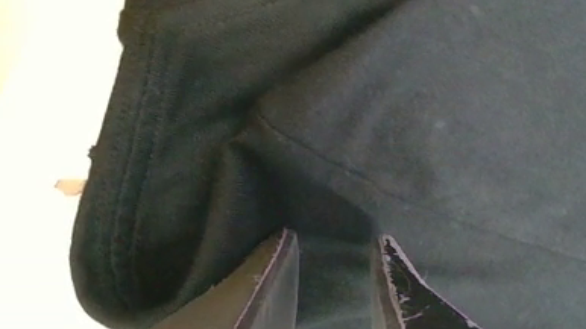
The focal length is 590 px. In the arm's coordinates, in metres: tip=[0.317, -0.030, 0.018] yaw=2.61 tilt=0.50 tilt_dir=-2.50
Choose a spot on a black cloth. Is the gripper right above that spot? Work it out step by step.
Black cloth: at (509, 25)
Going straight down, the gripper lands at: (331, 240)
Offset right in the picture ≈ 0.043 m
Offset up in the picture ≈ 0.053 m
Picture right, in the arm's axes = (cos(yaw), sin(yaw)) = (cos(2.61), sin(2.61)) = (-0.862, 0.507)
Picture up, in the arm's axes = (-sin(yaw), cos(yaw)) = (-0.507, -0.862)
Move = offset right · picture right + offset up · picture up = 0.043 · (-0.862, 0.507) + 0.053 · (-0.507, -0.862) = (-0.064, -0.024) m
Goal = tip + move = (0.317, -0.030) + (-0.064, -0.024) = (0.253, -0.054) m
Distance to move = √((-0.064)² + (-0.024)²) = 0.068 m
Lined up (within 0.02 m)? 0.068 ≥ 0.02, so no
